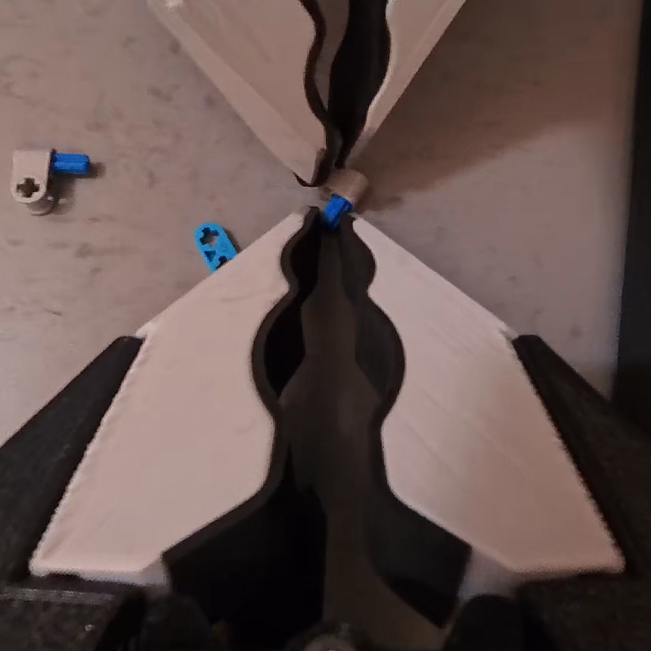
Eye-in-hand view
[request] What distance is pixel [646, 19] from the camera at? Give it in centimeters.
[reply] 17.2 cm
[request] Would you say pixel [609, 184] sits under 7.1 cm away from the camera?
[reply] no
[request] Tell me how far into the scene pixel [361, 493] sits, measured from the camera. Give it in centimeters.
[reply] 14.5 cm
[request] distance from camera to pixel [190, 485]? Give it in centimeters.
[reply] 7.4 cm
